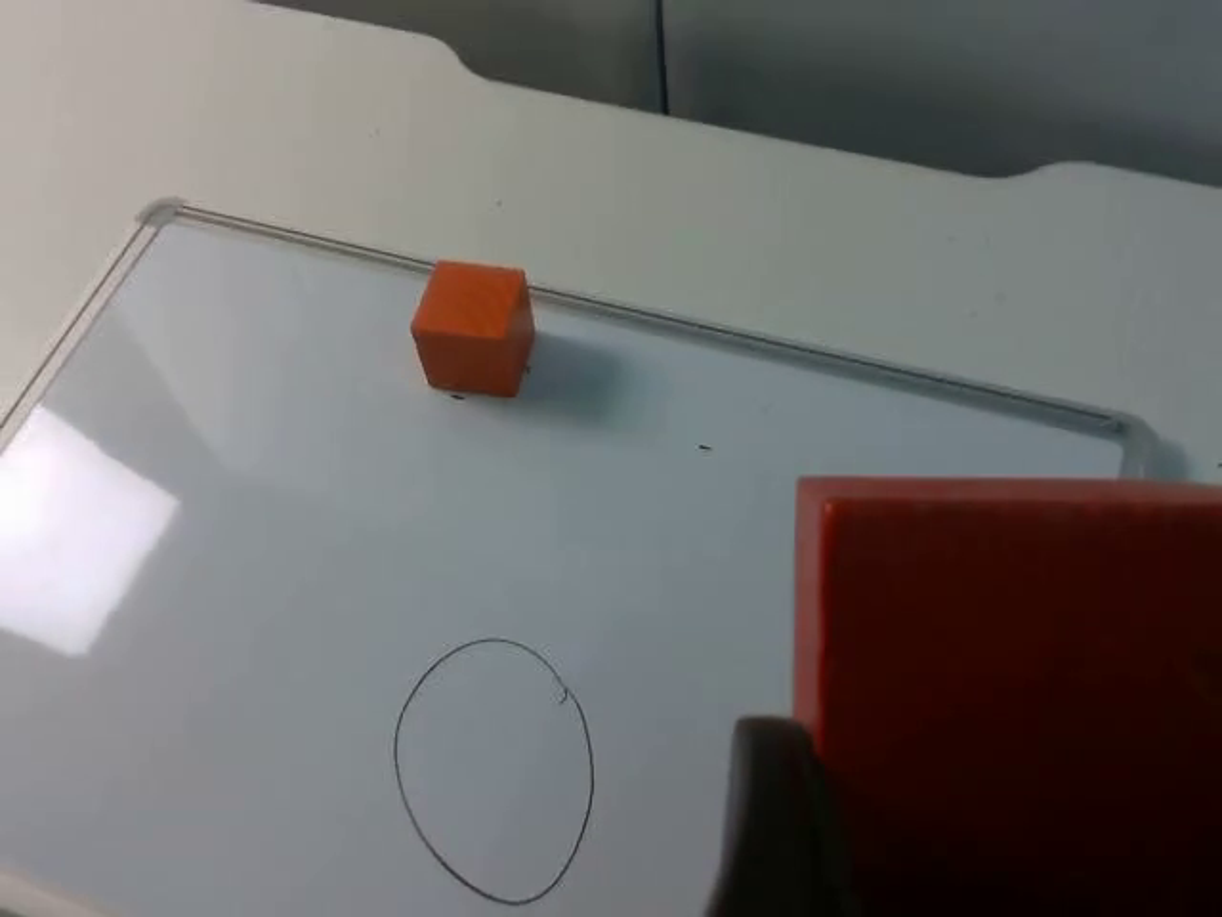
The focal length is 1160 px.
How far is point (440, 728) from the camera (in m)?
0.53
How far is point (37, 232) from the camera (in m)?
0.73
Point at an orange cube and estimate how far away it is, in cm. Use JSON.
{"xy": [472, 325], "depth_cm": 58.7}
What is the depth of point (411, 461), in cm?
61.2
